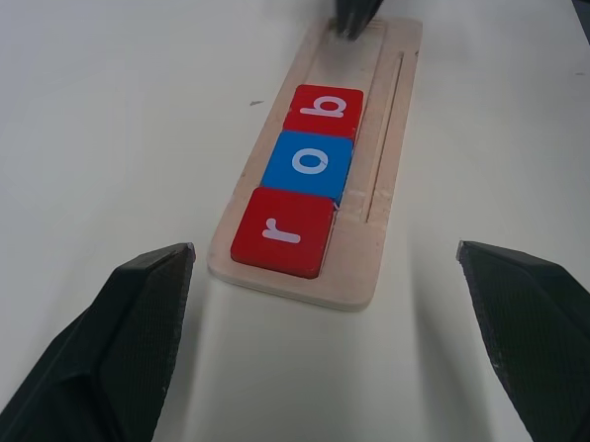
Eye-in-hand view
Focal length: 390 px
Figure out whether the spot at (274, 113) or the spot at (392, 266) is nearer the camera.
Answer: Of the spot at (392, 266) and the spot at (274, 113), the shallower in depth is the spot at (392, 266).
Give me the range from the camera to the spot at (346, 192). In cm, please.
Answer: The depth at the spot at (346, 192) is 15.1 cm.
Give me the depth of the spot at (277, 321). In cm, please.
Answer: From the look of it, the spot at (277, 321) is 12.9 cm from the camera.
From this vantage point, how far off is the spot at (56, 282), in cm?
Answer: Measured from the camera, the spot at (56, 282) is 14.1 cm away.
